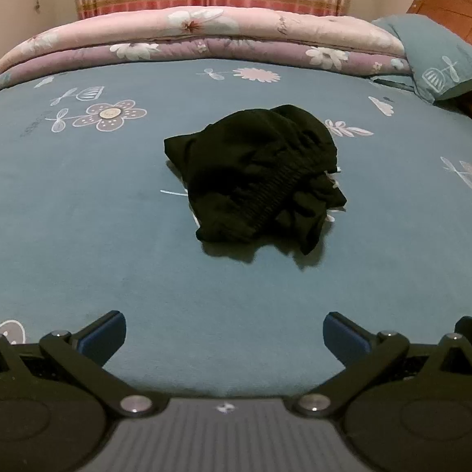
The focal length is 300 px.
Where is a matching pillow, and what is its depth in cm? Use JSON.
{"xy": [448, 68], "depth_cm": 74.4}
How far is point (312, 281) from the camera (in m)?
0.358
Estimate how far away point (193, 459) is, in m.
0.044
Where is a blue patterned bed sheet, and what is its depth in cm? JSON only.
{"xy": [48, 213], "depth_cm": 41.2}
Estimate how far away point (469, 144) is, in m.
0.659
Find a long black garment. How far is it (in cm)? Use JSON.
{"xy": [254, 170], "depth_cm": 36.3}
